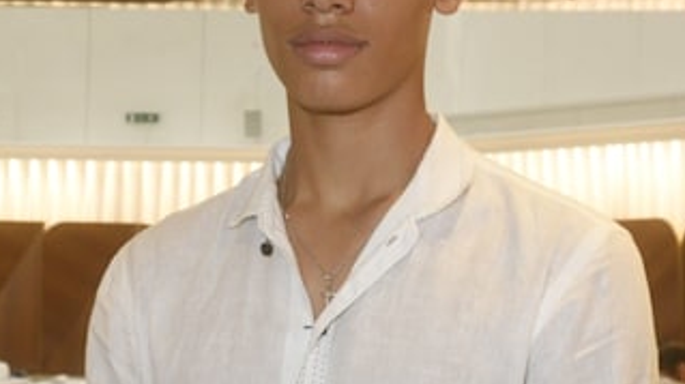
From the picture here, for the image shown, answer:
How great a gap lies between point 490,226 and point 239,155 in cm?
1480

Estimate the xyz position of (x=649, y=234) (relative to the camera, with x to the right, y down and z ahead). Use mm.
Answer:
(2246, 314, 14369)

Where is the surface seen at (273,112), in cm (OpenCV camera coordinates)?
(-58, -67, 1648)

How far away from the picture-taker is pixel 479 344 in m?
1.63

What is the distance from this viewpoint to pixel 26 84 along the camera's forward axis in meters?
16.4

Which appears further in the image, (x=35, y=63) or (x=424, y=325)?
(x=35, y=63)

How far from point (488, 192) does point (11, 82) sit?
588 inches

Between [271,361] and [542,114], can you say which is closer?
[271,361]

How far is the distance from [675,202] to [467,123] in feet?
6.47

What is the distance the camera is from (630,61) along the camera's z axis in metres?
14.5

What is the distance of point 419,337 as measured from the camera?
5.38 feet

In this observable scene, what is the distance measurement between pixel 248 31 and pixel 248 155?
1047 millimetres

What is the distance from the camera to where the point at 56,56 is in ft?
53.9

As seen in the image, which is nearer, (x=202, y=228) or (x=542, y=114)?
(x=202, y=228)

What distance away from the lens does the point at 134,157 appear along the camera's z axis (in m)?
16.7

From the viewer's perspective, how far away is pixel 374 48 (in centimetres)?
171

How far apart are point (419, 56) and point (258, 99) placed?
14.7 metres

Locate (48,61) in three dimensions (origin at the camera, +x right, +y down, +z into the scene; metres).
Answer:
(-2.46, -1.09, 16.40)

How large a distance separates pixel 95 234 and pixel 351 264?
14862mm

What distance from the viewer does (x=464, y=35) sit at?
15559 millimetres

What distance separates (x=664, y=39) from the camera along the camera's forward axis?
47.1ft
